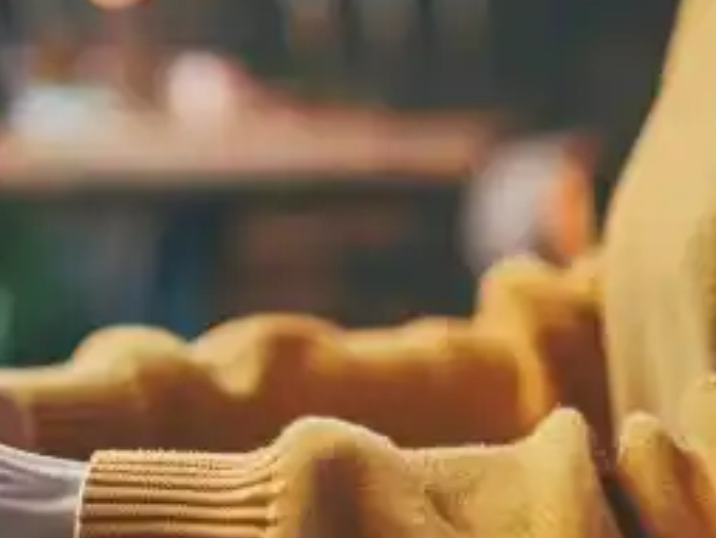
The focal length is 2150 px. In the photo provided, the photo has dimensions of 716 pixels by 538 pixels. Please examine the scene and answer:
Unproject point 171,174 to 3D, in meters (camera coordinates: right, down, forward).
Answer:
(-0.33, -0.17, 3.76)

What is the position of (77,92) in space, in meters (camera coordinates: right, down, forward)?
(-0.51, -0.32, 3.90)

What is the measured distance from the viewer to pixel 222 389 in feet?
3.84

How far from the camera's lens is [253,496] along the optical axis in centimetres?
77

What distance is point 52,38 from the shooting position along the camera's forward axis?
13.4ft

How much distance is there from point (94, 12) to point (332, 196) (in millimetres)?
591

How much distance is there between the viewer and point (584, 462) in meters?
0.76

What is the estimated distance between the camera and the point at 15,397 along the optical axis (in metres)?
1.10

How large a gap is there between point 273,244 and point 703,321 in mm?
3183

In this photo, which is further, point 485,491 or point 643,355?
point 643,355

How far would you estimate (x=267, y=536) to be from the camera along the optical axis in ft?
2.50

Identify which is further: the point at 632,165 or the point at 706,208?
the point at 632,165

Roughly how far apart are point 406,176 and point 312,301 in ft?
1.23

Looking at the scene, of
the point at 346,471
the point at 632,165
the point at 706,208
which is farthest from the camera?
the point at 632,165

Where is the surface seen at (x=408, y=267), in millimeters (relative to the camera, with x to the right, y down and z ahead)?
(95, -3, 4085)

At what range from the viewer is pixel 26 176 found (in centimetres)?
379

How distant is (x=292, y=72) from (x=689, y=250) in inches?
126

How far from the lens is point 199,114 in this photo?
3.85 meters

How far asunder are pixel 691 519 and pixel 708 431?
35mm

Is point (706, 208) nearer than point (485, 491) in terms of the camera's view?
No

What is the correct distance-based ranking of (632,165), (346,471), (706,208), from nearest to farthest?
(346,471) → (706,208) → (632,165)

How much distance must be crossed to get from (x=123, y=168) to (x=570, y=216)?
789 mm

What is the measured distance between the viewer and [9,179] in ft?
12.5
